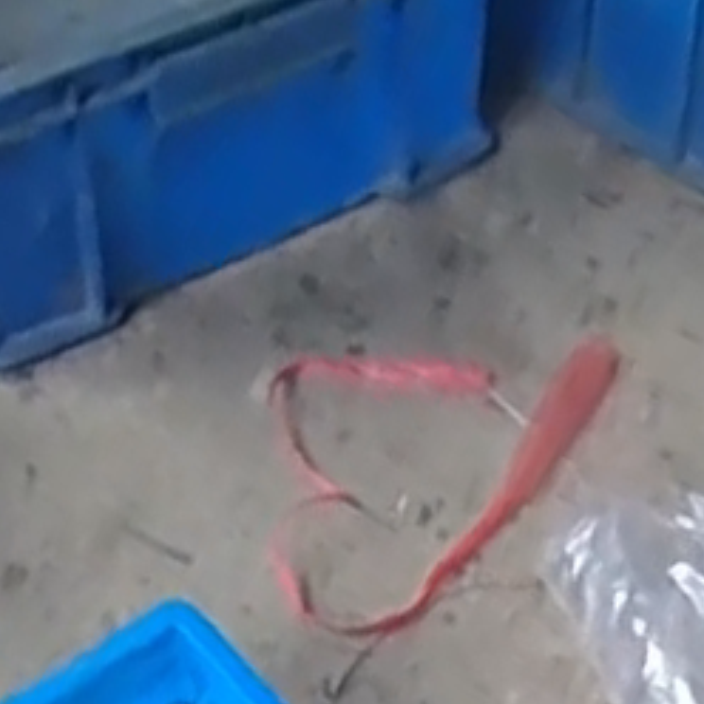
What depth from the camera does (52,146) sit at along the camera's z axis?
2.300 ft

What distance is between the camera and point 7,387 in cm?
75.5

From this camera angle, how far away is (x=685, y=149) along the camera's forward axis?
85.3 centimetres

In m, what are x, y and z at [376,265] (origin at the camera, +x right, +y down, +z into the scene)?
(0.011, -0.041, 0.817)

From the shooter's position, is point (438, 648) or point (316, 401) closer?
point (438, 648)

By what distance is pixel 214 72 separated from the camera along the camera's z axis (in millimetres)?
718

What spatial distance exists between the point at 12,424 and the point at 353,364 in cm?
15.1

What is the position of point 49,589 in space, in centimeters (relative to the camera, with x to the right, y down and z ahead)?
(-11.9, 9.3, 67.4)

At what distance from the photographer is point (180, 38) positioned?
69.6 centimetres

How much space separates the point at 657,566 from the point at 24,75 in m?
0.308

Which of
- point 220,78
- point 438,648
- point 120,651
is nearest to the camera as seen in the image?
point 120,651

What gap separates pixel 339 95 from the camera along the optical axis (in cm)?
79.4

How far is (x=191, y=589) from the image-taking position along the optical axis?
673 mm

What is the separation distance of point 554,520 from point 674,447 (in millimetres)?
71

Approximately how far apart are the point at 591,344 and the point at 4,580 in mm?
278

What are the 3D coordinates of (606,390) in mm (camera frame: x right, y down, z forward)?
(111, 17, 751)

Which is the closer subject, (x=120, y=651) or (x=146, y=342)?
(x=120, y=651)

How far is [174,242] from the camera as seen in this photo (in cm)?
78.4

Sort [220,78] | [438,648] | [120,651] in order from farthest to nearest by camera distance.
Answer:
[220,78], [438,648], [120,651]

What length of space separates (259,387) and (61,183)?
0.124 meters

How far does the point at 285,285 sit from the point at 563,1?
20.7 cm

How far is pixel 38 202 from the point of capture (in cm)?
71.9
